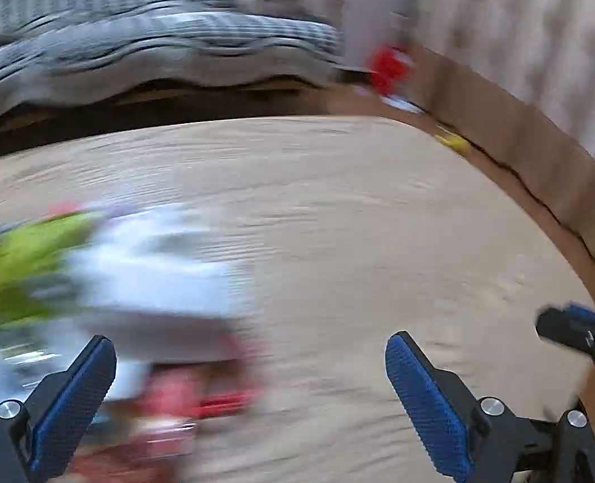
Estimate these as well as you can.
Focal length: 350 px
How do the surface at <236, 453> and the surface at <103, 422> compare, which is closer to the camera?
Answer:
surface at <103, 422>
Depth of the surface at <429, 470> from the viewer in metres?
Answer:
0.189
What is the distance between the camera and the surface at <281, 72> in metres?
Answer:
1.038
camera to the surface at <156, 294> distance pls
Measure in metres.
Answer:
0.168
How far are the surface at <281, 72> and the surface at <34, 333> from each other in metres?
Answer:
1.084
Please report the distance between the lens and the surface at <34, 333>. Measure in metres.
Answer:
0.145
